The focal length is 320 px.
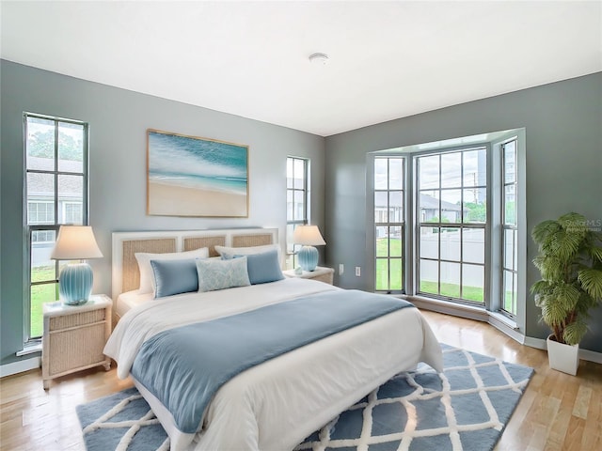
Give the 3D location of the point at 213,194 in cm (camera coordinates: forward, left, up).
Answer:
(384, 104, 36)

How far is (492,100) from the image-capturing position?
343 centimetres

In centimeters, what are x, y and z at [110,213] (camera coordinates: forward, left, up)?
(310, 182, 11)

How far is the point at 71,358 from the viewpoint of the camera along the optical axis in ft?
8.41

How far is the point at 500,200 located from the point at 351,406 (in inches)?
121

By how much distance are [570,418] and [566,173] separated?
208cm

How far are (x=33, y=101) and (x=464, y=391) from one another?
4.13 meters

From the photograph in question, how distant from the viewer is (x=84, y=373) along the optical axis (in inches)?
106

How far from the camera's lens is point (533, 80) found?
301 centimetres

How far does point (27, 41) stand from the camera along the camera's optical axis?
234 cm

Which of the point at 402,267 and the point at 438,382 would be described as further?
the point at 402,267

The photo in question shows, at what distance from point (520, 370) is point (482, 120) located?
98.2 inches

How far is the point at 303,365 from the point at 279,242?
2.84m

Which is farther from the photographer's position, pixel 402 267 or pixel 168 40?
pixel 402 267

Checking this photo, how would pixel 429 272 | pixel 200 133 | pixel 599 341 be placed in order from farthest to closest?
pixel 429 272
pixel 200 133
pixel 599 341

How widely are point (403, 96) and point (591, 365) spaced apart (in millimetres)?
3024

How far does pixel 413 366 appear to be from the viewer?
2.55m

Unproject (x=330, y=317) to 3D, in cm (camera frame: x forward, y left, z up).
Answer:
(222, -20, -63)

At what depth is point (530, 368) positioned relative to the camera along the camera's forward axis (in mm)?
2730

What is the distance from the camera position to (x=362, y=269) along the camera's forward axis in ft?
15.4

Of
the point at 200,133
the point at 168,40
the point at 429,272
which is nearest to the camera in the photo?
the point at 168,40

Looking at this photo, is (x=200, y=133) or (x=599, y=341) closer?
(x=599, y=341)

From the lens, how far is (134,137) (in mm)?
3258
